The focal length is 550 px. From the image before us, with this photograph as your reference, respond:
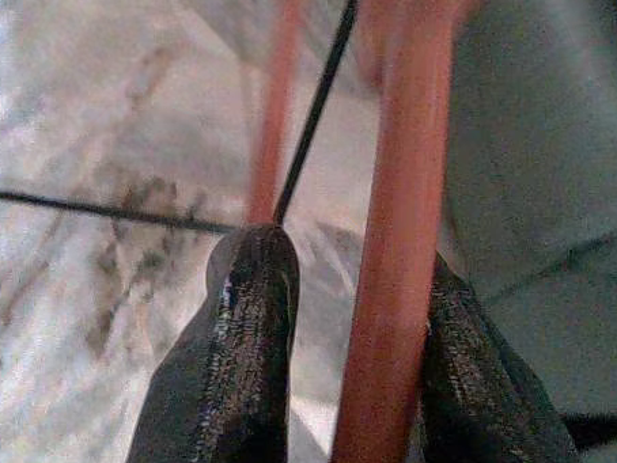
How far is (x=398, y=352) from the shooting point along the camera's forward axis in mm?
65

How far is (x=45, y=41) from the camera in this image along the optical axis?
36.48 inches

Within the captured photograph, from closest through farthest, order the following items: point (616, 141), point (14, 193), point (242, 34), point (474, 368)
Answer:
point (474, 368) < point (616, 141) < point (14, 193) < point (242, 34)

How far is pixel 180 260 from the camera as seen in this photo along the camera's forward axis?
0.836 meters

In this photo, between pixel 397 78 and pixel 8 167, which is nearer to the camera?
pixel 397 78

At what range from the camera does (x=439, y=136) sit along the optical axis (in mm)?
70

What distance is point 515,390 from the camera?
0.204 feet

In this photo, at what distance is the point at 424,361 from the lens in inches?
2.57

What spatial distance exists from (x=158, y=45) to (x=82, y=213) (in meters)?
0.378

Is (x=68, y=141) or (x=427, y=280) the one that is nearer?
(x=427, y=280)

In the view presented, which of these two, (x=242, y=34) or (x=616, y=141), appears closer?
(x=616, y=141)

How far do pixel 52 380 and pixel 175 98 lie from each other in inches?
20.31

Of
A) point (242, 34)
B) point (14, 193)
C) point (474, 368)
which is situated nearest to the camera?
point (474, 368)

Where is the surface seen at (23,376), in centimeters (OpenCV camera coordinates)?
(-36.6, 18.7, 69.0)

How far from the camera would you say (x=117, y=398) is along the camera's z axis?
0.718 metres

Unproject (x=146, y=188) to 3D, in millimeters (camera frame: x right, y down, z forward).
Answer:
(-260, -69, 870)

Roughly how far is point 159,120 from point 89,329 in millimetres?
380

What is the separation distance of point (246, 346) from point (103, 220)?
0.815 meters

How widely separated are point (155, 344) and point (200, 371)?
0.747m

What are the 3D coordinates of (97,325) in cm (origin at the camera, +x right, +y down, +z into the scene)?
(-29.4, 13.0, 75.1)

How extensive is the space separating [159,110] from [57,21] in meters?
0.247

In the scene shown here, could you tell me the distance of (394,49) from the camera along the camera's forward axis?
0.071 meters

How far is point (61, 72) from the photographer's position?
0.910m
